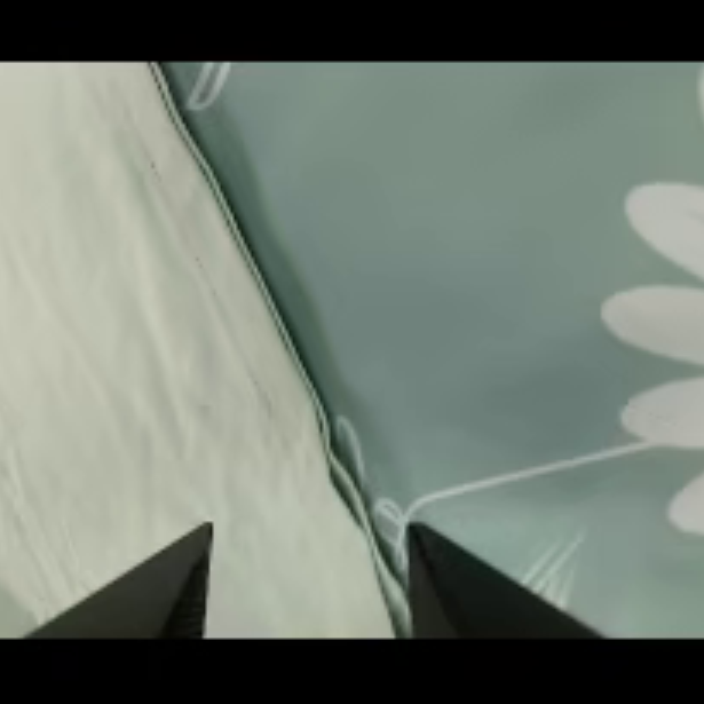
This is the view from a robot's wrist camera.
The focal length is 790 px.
the spot at pixel (x=197, y=348) depth from viewpoint: 25.3 cm
depth of the spot at pixel (x=200, y=187): 22.8 cm
3D dist the spot at pixel (x=331, y=269) to the spot at pixel (x=200, y=187): 5.0 cm
depth order the spot at pixel (x=231, y=91) vs the spot at pixel (x=602, y=358) - farther: the spot at pixel (x=231, y=91)
viewer distance to the spot at pixel (x=331, y=269): 20.9 cm
the spot at pixel (x=424, y=159) distance from viewpoint: 18.1 cm
sensor-to-spot at pixel (x=382, y=159) distance: 18.7 cm
